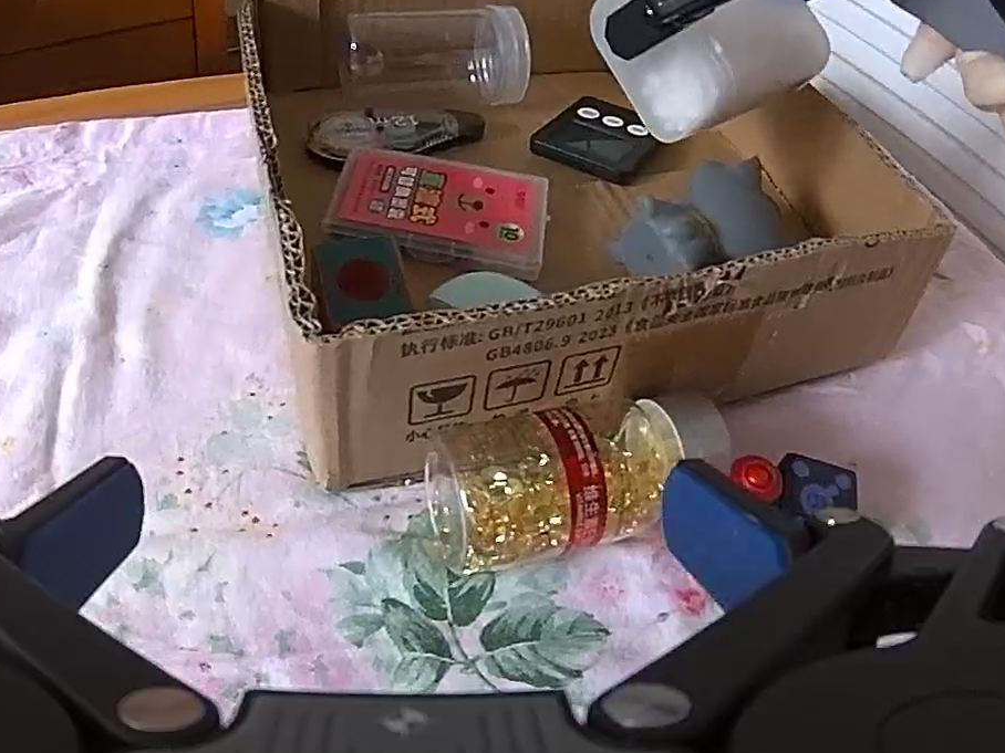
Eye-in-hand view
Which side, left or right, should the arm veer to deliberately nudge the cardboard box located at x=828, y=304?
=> Right.
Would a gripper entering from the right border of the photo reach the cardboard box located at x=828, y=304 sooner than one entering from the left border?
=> Yes.
